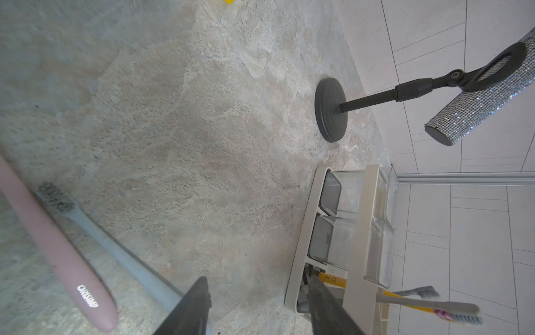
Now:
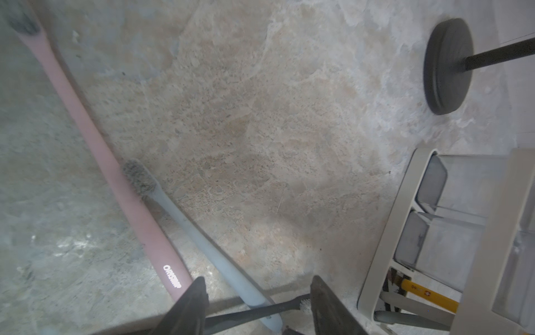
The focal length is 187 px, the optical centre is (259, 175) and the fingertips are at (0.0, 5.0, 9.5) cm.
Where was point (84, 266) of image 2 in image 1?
out of view
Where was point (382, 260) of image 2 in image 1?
[300, 258]
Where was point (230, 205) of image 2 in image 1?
[153, 222]
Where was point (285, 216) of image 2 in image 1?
[209, 228]
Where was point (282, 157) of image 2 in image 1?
[204, 177]
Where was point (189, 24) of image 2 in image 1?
[108, 69]
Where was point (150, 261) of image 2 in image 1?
[61, 285]
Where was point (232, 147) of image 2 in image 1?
[154, 170]
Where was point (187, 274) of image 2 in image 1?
[106, 292]
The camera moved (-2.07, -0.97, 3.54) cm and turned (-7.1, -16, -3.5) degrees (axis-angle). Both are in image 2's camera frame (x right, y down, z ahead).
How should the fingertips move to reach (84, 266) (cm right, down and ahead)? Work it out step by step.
Same point in image 1: out of view, so can't triangulate
Depth ≈ 10.2 cm
Right of the camera ≈ -9.6 cm
Down from the camera ≈ 4.6 cm
From the fingertips = (right, down, depth) − fingertips = (-9.6, 4.6, 10.2) − (0.0, 5.0, 9.5) = (-9.6, -0.4, 0.7) cm
Is that point where the fingertips would close? no
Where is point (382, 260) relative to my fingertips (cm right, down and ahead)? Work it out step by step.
Same point in image 1: (300, 258)
Lens distortion: small
Corrected for the turn = (300, 258) rotated by (7.1, 16, 3.5) degrees = (351, 242)
Disparity in x = 351 − 382 = -31 px
Pixels from centre = 351 − 259 = 92 px
Depth = (focal length × move right − pixels from centre × move ahead) ÷ disparity = (187 × (-2.07) − 92 × 3.54) ÷ (-31) = (-387.09 − 325.68) ÷ (-31) = -712.77 ÷ (-31) = 23.0 cm
Right of the camera ≈ 15.1 cm
Down from the camera ≈ 9.7 cm
From the fingertips = (right, down, depth) − fingertips = (15.1, 9.7, 23.0) − (0.0, 5.0, 9.5) = (15.1, 4.7, 13.5) cm
Is that point where the fingertips would close? no
